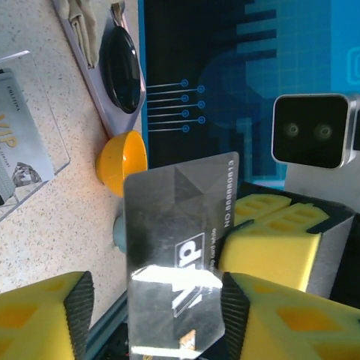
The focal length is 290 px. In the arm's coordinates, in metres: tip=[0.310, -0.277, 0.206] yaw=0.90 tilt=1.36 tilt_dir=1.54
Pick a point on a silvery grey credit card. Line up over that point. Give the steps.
Silvery grey credit card: at (175, 247)
Spot straight below the gripper: (140, 285)
Error right in the image ~ 0.008 m
Error up in the image ~ 0.012 m
Image right, in the arm's axes = (cos(yaw), sin(yaw)) = (cos(0.90), sin(0.90)) = (0.622, 0.783)
Image up, in the arm's axes = (-sin(yaw), cos(yaw)) = (-0.783, 0.622)
Move = error right * image right + error up * image up = 0.008 * (0.622, 0.783) + 0.012 * (-0.783, 0.622) = (-0.004, 0.014) m
New position = tip + move = (0.310, -0.277) + (-0.004, 0.014) = (0.306, -0.263) m
Length of the move = sqrt((-0.004)**2 + 0.014**2) = 0.015 m
Lined up already (within 0.02 m)? 0.015 < 0.02, so yes
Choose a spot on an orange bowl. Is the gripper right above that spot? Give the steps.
Orange bowl: at (122, 161)
Spot straight below the gripper: (140, 285)
Error right in the image ~ 0.287 m, after correcting for the viewing angle (in raw pixels, the point is left of the landing spot)
Error up in the image ~ 0.109 m
Image right, in the arm's axes = (cos(yaw), sin(yaw)) = (cos(0.90), sin(0.90)) = (0.622, 0.783)
Image up, in the arm's axes = (-sin(yaw), cos(yaw)) = (-0.783, 0.622)
Move = error right * image right + error up * image up = 0.287 * (0.622, 0.783) + 0.109 * (-0.783, 0.622) = (0.093, 0.293) m
New position = tip + move = (0.310, -0.277) + (0.093, 0.293) = (0.403, 0.016) m
Length of the move = sqrt(0.093**2 + 0.293**2) = 0.307 m
Lined up (within 0.02 m)? 0.307 >= 0.02, so no
